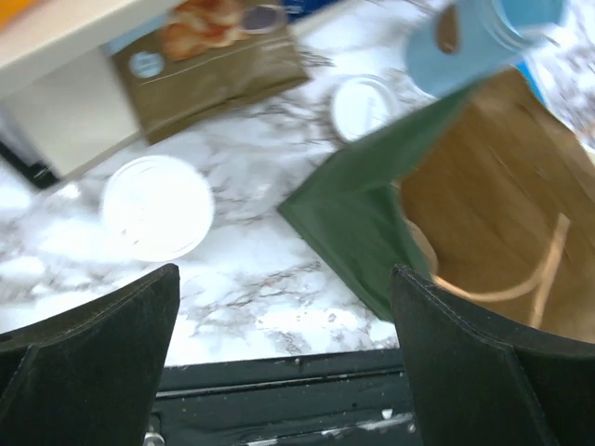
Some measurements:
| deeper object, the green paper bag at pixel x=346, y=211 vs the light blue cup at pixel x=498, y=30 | light blue cup |
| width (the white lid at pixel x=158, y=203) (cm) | 8.1 |
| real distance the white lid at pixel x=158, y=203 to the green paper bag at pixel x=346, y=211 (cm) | 15.3 |
